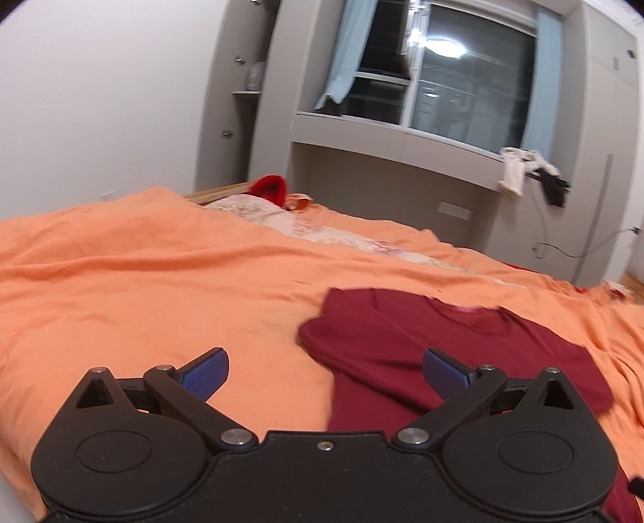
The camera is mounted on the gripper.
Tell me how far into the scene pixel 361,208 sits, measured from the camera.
237 centimeters
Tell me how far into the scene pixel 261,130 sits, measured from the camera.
184 centimeters
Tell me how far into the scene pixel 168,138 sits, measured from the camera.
149 centimeters
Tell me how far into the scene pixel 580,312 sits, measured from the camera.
56 centimeters
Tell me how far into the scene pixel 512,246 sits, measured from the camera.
163 centimeters
